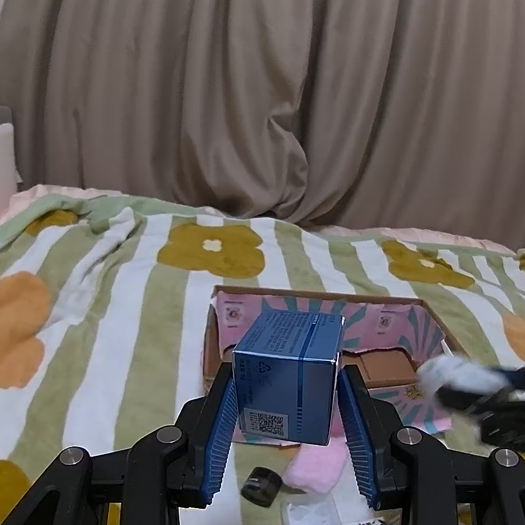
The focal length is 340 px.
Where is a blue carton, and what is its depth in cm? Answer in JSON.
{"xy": [287, 377], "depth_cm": 11.0}
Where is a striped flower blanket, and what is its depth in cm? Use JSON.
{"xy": [19, 369], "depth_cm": 35.6}
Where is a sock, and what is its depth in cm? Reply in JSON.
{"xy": [447, 371], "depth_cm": 23.3}
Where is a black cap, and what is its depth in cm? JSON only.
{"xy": [261, 485], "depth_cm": 29.2}
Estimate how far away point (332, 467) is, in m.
0.305
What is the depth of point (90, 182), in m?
0.930
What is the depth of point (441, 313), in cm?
62.7
